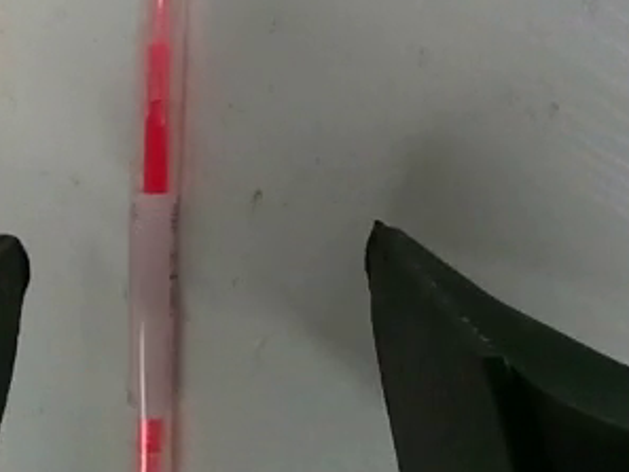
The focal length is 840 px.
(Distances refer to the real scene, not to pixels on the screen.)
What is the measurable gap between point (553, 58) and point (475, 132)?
1.8 cm

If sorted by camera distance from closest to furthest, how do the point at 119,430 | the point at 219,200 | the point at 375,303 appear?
the point at 375,303 → the point at 219,200 → the point at 119,430

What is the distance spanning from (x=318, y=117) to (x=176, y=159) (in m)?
0.03

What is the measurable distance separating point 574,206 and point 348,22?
0.05m

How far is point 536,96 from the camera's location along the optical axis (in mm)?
144

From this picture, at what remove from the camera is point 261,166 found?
0.17m

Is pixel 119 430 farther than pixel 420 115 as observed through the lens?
Yes

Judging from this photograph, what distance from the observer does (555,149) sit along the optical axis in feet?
0.47

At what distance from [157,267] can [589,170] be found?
8.8cm

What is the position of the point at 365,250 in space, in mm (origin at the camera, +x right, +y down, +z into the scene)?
(9, 2, 161)

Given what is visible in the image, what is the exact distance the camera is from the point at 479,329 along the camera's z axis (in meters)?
0.10

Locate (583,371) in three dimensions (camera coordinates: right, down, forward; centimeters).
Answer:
(2.6, 1.3, 8.8)

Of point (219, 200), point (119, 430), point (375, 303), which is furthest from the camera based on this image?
point (119, 430)

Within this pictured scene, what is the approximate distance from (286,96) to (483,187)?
0.132 ft

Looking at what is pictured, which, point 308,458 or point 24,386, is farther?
point 24,386

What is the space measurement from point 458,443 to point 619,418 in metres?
0.03

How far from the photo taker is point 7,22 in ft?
0.59

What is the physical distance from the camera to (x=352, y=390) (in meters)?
0.17

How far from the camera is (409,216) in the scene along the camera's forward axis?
157mm

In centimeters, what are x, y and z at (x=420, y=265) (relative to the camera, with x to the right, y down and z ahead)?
(1.5, 0.4, 12.4)

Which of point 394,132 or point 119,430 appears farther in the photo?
point 119,430

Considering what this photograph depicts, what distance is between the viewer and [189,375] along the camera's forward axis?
0.18m

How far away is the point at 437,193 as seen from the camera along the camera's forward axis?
0.15 metres
